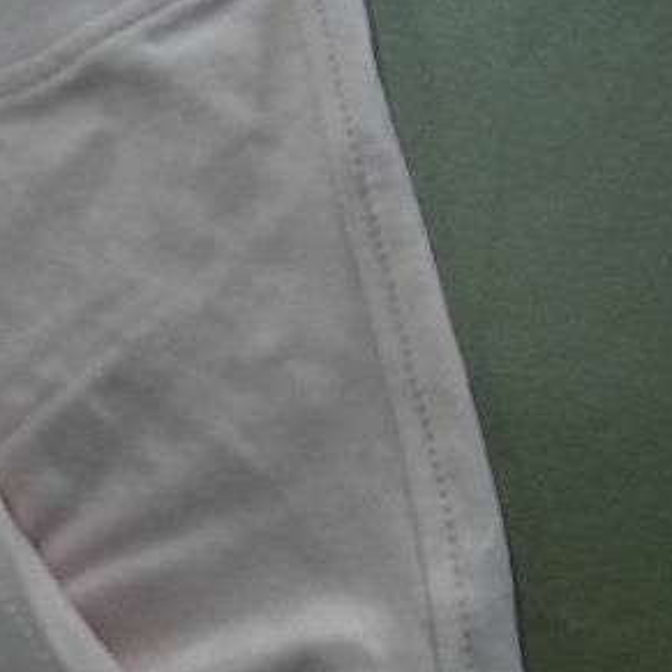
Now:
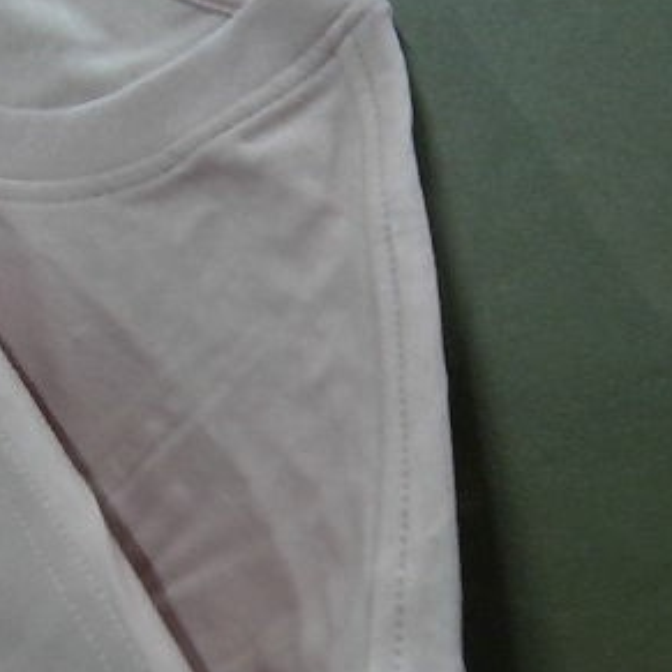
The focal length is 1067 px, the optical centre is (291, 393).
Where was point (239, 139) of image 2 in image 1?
[141, 40]
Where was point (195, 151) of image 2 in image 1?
[84, 53]
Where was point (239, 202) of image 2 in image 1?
[135, 117]
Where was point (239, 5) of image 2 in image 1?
out of view
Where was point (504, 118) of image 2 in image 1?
[469, 22]
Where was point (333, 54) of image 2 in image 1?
out of view
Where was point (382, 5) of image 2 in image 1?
out of view
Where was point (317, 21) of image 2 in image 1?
out of view
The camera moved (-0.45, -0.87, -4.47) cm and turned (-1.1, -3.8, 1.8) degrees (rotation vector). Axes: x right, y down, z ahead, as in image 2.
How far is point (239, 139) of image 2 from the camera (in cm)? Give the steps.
Match in image 1: (141, 40)
Lens distortion: small
With the camera's turn undone = (141, 40) rotated by (1.1, 3.8, -1.8) degrees = (201, 24)
Shift in y = 24 - 139 = -115 px
Pixels from centre = 24 - 393 = -369 px
Depth = (focal length * move down - pixels from centre * move ahead) / shift = (1067 * (-0.87) - (-369) * (-4.47)) / (-115) = (-928.29 - 1649.43) / (-115) = -2577.72 / (-115) = 22.4 cm
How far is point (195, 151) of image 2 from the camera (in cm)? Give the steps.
Match in image 1: (84, 53)
Lens distortion: small
With the camera's turn undone = (84, 53) rotated by (1.1, 3.8, -1.8) degrees = (145, 40)
Shift in y = 40 - 151 = -111 px
Pixels from centre = 40 - 393 = -353 px
Depth = (focal length * move down - pixels from centre * move ahead) / shift = (1067 * (-0.87) - (-353) * (-4.47)) / (-111) = (-928.29 - 1577.91) / (-111) = -2506.2 / (-111) = 22.6 cm
